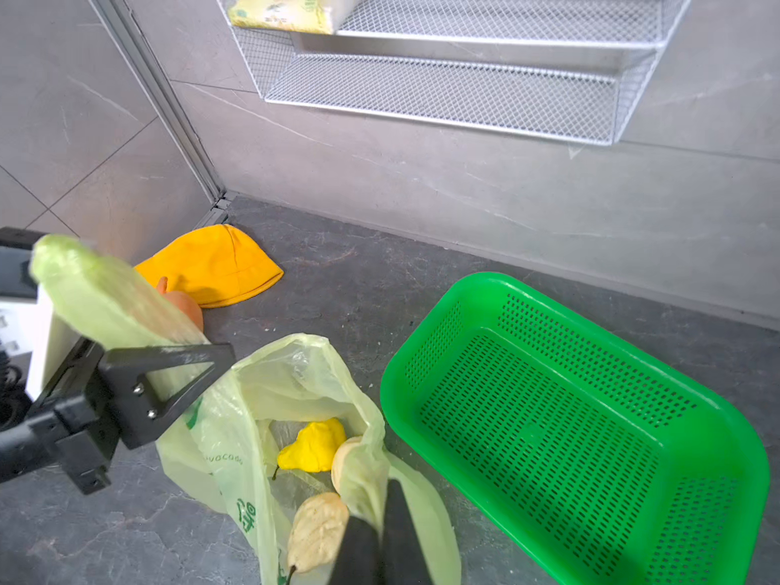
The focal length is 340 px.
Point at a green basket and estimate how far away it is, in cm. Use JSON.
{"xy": [615, 467], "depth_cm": 44.0}
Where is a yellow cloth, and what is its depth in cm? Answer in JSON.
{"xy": [214, 264], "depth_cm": 65.1}
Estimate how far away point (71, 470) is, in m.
0.203
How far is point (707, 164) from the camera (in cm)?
40.4
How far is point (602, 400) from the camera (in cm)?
47.7
